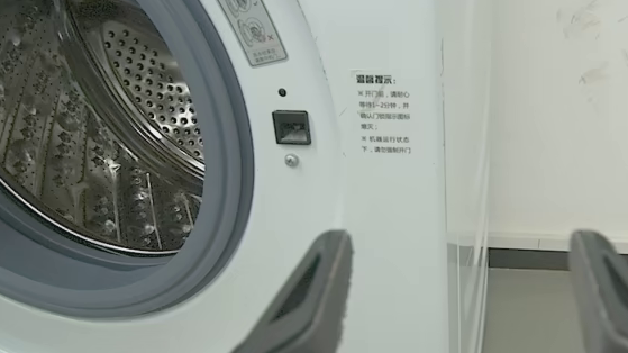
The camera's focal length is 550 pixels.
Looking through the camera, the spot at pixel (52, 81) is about 0.806 meters away.
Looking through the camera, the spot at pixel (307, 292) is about 0.098 meters away.
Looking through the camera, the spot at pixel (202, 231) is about 0.430 meters away.
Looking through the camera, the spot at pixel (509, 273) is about 1.017 meters away.
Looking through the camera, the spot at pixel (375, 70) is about 0.319 meters away.
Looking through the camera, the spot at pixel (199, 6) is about 0.367 meters away.
